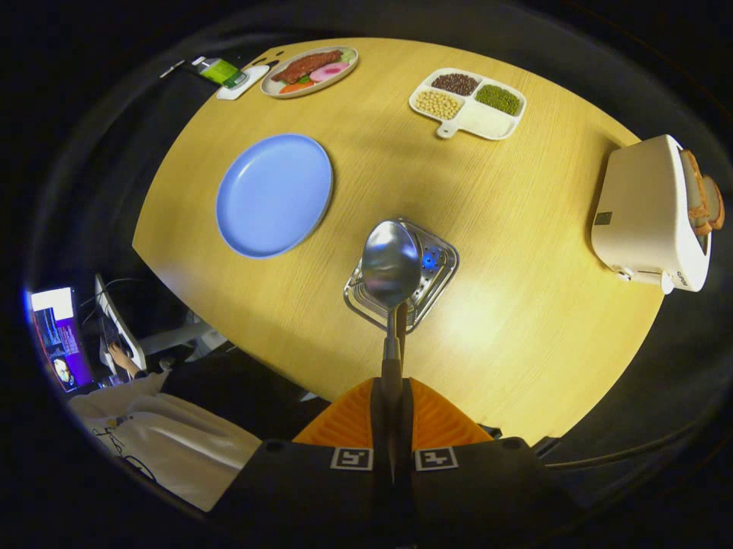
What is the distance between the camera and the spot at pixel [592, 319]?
I'd say 24.5 cm.
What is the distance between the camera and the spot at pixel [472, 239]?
I'd say 28.6 cm.
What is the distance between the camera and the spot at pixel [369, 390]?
I'd say 11.8 cm.
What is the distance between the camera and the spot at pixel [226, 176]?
I'd say 32.9 cm.
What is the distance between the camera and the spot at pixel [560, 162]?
I'd say 24.6 cm.
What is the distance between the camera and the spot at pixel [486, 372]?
I'd say 28.4 cm.
